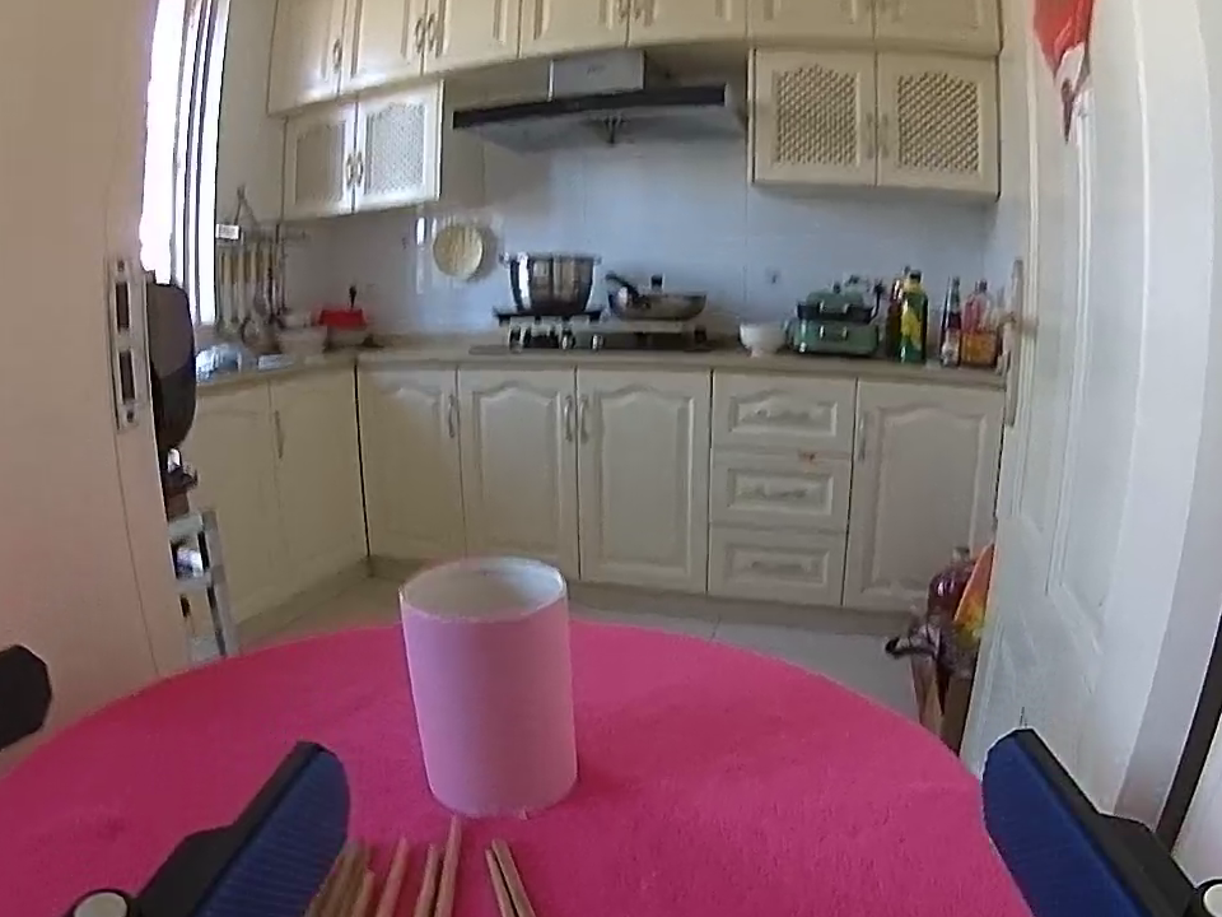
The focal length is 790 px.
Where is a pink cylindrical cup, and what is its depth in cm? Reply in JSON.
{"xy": [489, 685], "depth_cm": 34.4}
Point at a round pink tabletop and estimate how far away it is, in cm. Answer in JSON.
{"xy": [817, 883], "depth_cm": 31.5}
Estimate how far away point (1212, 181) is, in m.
0.35
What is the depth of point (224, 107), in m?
2.33
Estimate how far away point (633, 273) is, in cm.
270.7
